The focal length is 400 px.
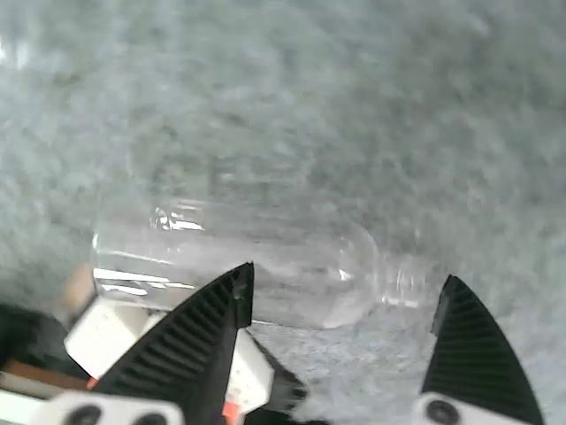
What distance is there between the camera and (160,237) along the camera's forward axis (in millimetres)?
174

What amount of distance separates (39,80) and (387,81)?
12.1 centimetres

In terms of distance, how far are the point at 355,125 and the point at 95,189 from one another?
11.1cm

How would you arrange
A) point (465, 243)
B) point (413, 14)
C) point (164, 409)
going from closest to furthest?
point (164, 409) < point (413, 14) < point (465, 243)

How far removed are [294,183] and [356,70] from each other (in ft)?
0.151

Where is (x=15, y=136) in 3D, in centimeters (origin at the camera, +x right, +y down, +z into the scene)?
(-11.0, -3.0, 15.9)

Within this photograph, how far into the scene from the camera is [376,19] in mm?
113

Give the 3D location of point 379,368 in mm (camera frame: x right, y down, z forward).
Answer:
(45, 78, 201)

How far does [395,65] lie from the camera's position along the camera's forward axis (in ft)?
0.389

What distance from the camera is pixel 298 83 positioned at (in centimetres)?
12.7

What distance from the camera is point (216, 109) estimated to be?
0.137m

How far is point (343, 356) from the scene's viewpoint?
20.1 centimetres

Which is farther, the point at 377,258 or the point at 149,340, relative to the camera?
the point at 377,258

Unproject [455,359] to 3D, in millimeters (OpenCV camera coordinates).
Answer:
(37, 33, 90)

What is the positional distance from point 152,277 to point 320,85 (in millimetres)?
117

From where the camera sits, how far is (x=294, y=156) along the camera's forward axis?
14.2cm

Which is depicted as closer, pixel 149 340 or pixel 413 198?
pixel 149 340

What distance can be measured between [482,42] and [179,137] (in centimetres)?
10.2

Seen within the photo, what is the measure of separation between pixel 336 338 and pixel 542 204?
10.7cm

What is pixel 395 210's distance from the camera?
0.147 meters

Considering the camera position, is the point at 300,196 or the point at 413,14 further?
the point at 300,196

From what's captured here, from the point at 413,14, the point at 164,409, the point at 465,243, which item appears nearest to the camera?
the point at 164,409

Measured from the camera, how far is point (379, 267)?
0.164 metres
